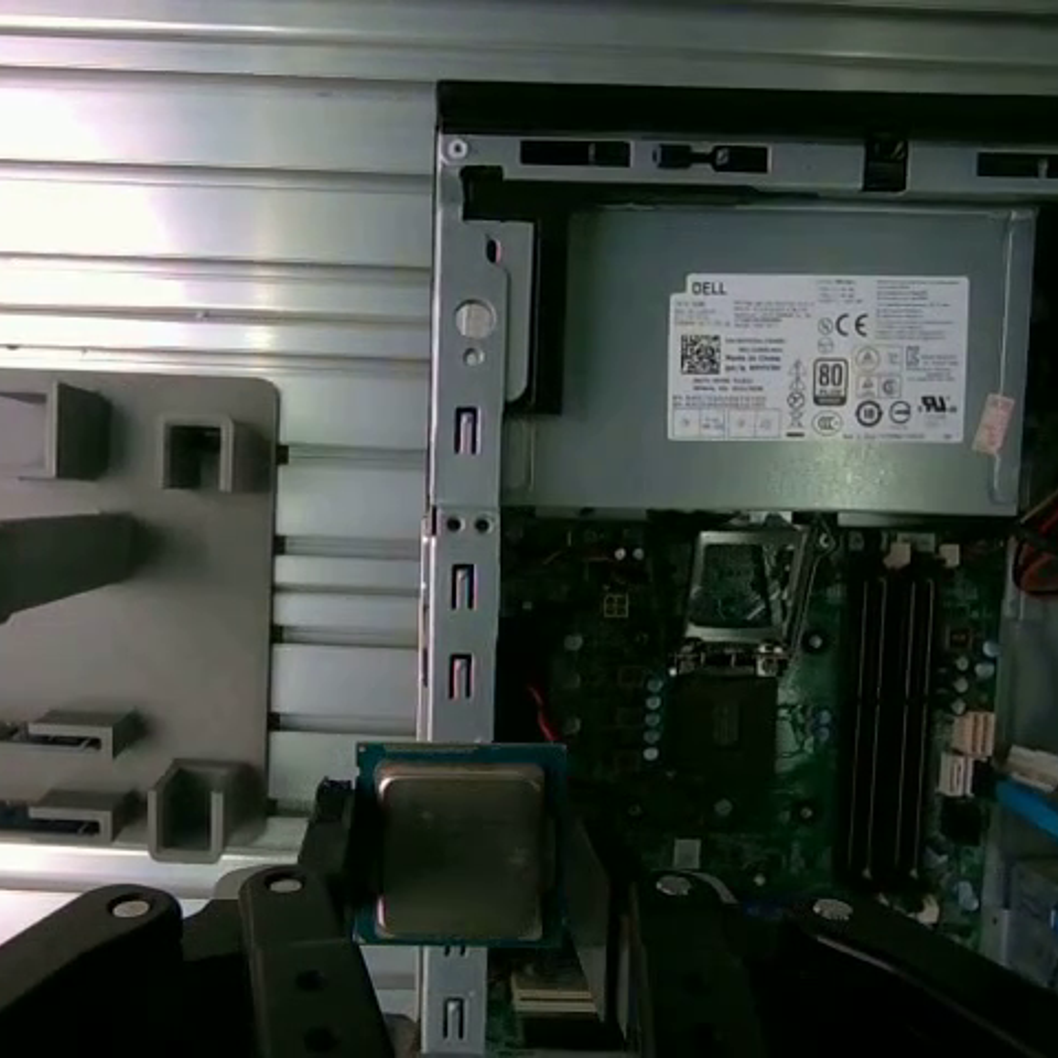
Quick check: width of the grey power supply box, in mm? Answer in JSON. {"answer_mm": 77}
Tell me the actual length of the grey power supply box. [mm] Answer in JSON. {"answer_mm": 121}
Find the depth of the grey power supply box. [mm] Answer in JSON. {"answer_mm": 224}
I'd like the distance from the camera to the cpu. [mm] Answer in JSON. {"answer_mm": 154}
